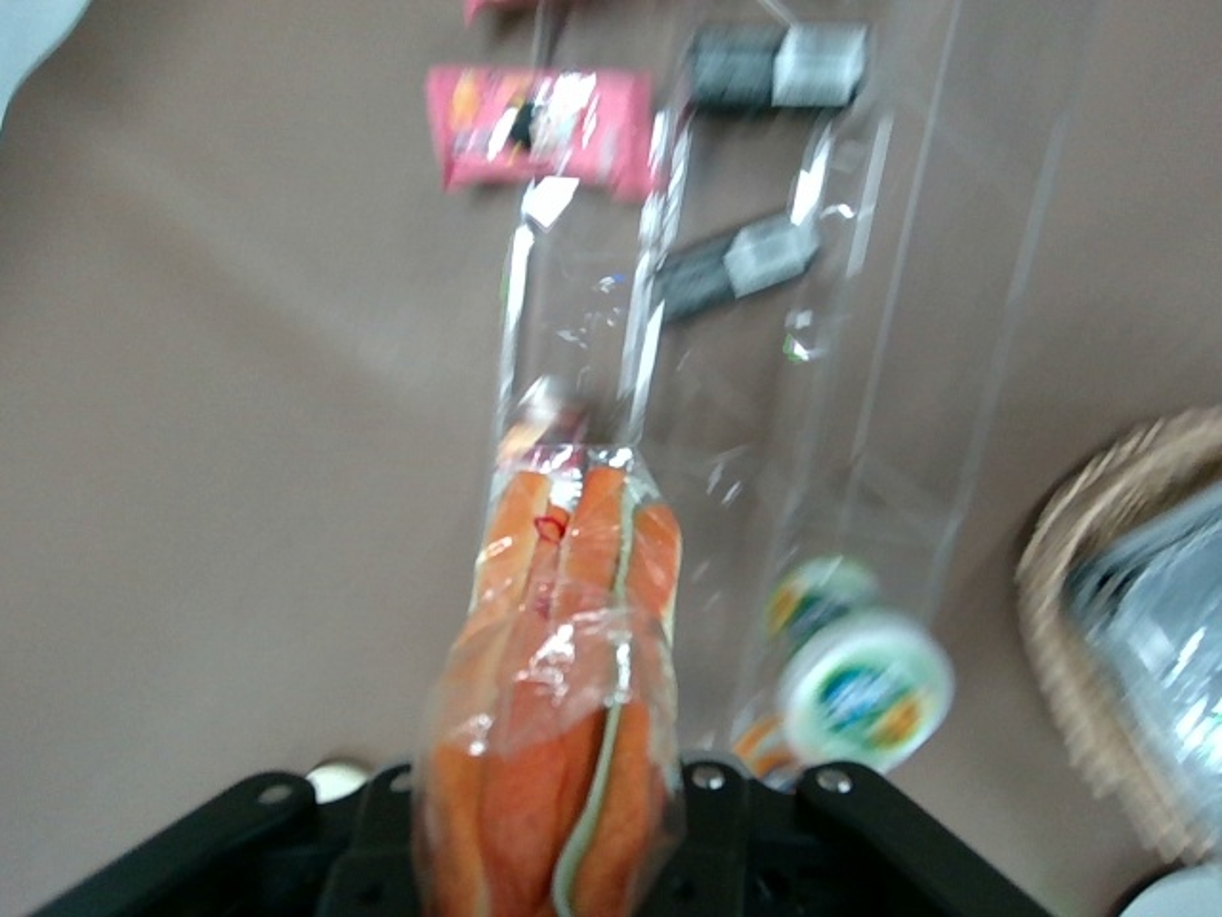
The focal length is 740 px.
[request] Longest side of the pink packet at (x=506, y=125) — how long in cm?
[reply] ~11.6 cm
